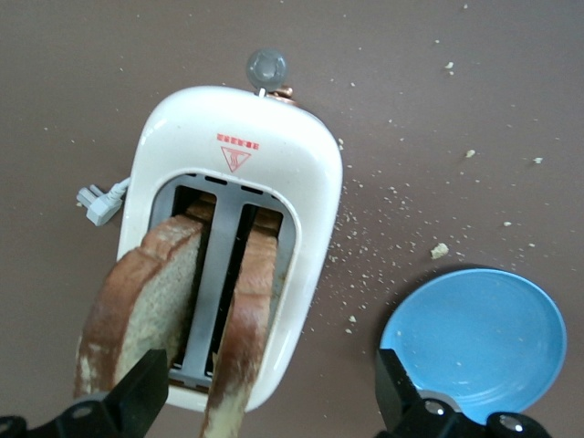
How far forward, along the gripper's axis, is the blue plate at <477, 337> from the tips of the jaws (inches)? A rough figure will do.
Roughly 9 in.
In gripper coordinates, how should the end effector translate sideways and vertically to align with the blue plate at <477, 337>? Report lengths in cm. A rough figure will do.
The gripper should go 22 cm right and 9 cm down.
